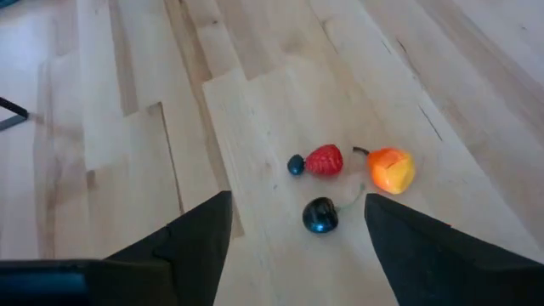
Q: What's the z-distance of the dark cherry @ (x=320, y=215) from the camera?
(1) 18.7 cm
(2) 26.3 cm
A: (1) 18.7 cm
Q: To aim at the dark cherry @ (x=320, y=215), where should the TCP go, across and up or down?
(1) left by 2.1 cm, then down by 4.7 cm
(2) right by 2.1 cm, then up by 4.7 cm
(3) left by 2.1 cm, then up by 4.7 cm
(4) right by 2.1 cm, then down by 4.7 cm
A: (4) right by 2.1 cm, then down by 4.7 cm
